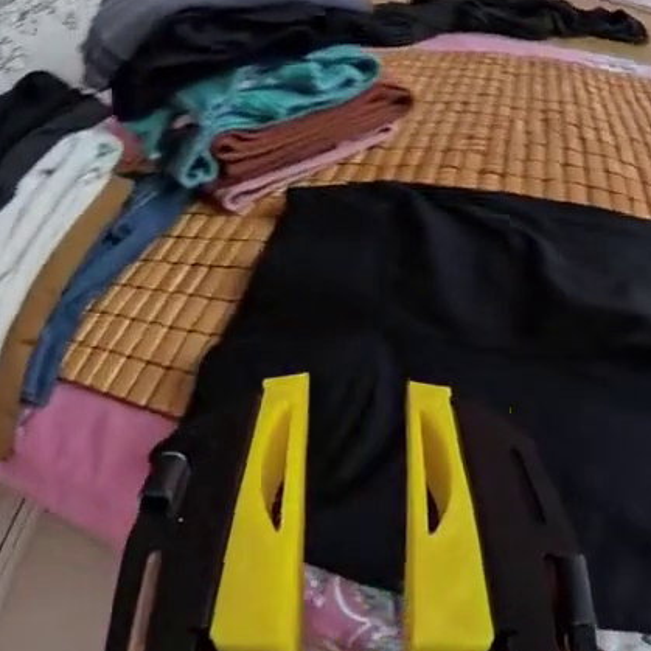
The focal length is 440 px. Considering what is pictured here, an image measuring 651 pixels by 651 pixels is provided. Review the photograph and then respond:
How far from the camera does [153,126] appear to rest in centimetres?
48.3

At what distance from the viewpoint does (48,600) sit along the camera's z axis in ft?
2.76

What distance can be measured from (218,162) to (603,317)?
439mm

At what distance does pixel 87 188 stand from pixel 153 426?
0.27 meters

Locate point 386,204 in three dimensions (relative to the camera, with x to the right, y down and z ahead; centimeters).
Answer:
(6.4, -13.3, 46.9)

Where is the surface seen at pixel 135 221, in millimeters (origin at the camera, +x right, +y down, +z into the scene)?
(-223, -125, 488)

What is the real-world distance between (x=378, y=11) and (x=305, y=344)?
1.02 metres

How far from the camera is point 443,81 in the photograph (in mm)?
729

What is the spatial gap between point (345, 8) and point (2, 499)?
128.2 cm

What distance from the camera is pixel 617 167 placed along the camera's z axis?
1.593 ft

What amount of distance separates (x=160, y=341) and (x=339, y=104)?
0.35m

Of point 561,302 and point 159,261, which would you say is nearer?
point 561,302

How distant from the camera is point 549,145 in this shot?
53.5 cm

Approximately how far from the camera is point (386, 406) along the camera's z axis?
12.36 inches

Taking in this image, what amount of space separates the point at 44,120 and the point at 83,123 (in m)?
0.04

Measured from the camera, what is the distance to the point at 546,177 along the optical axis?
48.4 cm

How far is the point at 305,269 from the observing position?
0.43 meters

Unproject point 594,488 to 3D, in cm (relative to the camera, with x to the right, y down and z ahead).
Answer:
(18.1, 10.7, 24.5)

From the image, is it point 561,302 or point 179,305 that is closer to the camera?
point 561,302

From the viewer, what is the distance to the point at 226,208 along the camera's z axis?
1.826 ft

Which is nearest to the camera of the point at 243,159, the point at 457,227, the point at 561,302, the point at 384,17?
the point at 561,302

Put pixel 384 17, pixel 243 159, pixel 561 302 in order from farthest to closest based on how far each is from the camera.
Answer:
1. pixel 384 17
2. pixel 243 159
3. pixel 561 302
